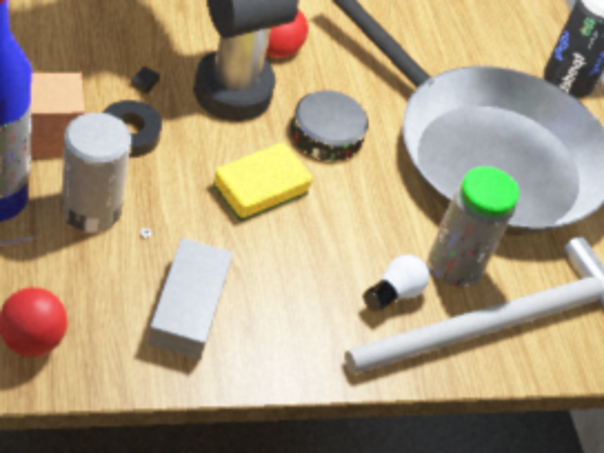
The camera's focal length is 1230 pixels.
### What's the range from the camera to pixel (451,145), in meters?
Pixel (451,145) sits about 1.45 metres away.

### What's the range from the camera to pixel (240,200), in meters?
Pixel (240,200) sits about 1.31 metres away.

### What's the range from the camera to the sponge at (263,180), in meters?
The sponge at (263,180) sits about 1.33 metres away.

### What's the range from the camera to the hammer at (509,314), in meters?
The hammer at (509,314) sits about 1.29 metres away.

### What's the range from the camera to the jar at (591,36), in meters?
The jar at (591,36) sits about 1.46 metres away.

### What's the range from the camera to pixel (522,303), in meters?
Pixel (522,303) sits about 1.30 metres away.

